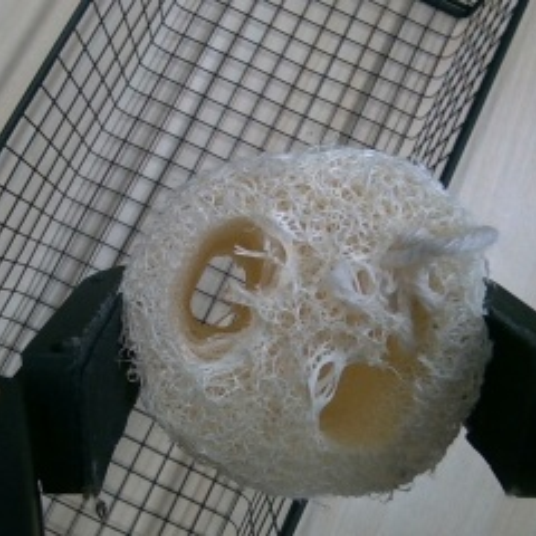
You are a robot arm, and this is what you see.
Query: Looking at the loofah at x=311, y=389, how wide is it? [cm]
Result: approx. 5.9 cm
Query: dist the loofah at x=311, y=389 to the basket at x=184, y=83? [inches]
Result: approx. 8.5 in
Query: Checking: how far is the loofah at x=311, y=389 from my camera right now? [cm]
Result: approx. 7.6 cm
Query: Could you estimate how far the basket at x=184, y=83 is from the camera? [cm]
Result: approx. 25.3 cm
